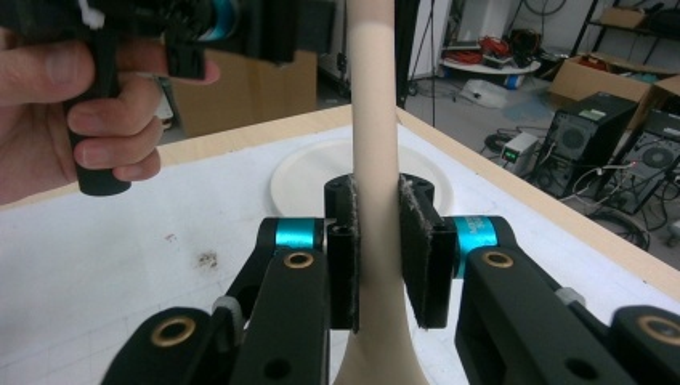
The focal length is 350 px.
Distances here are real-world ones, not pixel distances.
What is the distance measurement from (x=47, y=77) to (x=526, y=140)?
5.752 ft

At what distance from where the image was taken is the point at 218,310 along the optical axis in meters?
0.061

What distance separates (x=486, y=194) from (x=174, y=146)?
1.397 ft

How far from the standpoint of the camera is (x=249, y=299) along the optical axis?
7.2 centimetres

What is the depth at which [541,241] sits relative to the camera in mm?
353

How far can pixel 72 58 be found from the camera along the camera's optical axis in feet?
0.436

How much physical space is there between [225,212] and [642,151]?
5.142 feet

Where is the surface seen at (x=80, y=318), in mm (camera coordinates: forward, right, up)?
(267, -200, -98)

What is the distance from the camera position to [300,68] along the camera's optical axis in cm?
185.0

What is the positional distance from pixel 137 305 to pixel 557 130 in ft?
5.189

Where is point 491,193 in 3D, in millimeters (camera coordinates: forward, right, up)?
(415, 181, -2)

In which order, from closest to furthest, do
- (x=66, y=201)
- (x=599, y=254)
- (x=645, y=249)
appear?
(x=599, y=254), (x=66, y=201), (x=645, y=249)

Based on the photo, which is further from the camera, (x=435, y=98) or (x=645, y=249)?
(x=435, y=98)

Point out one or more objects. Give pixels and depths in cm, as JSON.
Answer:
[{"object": "wooden spoon", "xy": [374, 121], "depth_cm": 10.3}]

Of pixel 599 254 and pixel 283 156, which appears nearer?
pixel 599 254

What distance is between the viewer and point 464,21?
272.0cm

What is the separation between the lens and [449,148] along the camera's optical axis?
530mm

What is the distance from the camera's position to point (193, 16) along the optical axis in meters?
0.108
